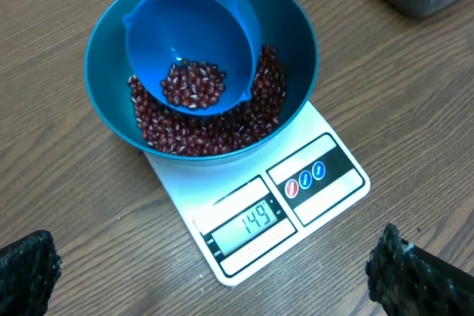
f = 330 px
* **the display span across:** 2.1 cm
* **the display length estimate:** 5.1 cm
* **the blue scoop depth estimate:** 20.1 cm
